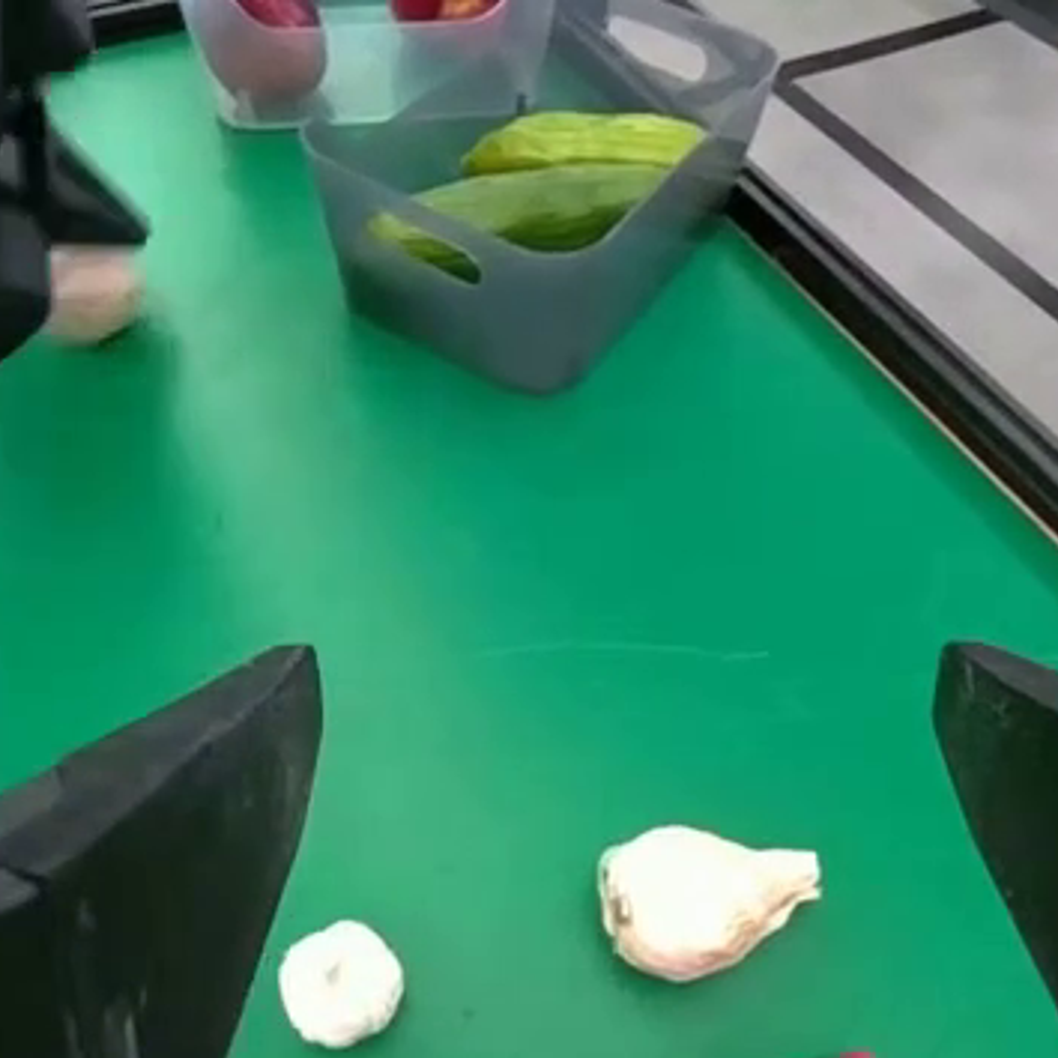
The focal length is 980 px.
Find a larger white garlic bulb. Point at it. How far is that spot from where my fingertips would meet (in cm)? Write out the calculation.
Where the fingertips would meet: at (621, 703), depth ≈ 10.9 cm
Larger white garlic bulb: at (703, 895), depth ≈ 26.8 cm
Ahead = object depth - fingertip depth = 26.8 - 10.9 = 15.9 cm
Right of the fingertips ≈ 3.8 cm
Down from the fingertips ≈ 8.0 cm
Total distance = sqrt(ahead^2 + right^2 + down^2) = sqrt(15.9^2 + 3.8^2 + 8.0^2) = 18.2 cm
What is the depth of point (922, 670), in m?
0.353
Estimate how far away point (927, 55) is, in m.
2.337
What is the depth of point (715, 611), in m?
0.362
